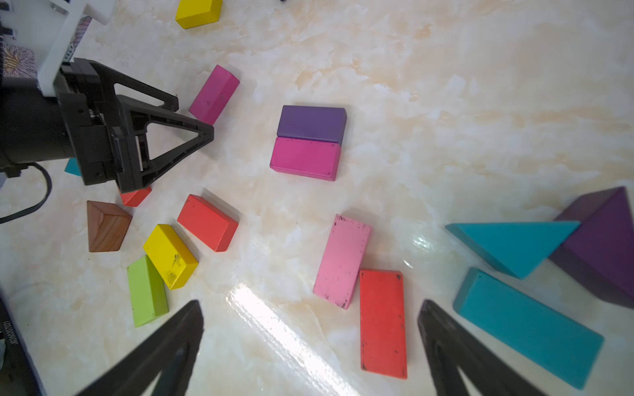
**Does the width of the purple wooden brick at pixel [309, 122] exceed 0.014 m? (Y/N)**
Y.

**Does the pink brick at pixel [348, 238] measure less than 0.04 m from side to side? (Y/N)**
Y.

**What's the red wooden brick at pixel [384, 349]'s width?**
To grasp the red wooden brick at pixel [384, 349], the gripper must open about 0.029 m.

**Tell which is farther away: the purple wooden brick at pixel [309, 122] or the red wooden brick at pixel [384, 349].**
Between the purple wooden brick at pixel [309, 122] and the red wooden brick at pixel [384, 349], the greater distance from the camera belongs to the purple wooden brick.

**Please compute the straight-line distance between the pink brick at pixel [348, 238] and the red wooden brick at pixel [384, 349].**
In the real scene, the pink brick at pixel [348, 238] and the red wooden brick at pixel [384, 349] are separated by 0.072 m, point to point.

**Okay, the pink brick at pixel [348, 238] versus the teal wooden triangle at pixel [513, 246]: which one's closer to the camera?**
Of the pink brick at pixel [348, 238] and the teal wooden triangle at pixel [513, 246], the lower depth value goes to the teal wooden triangle.

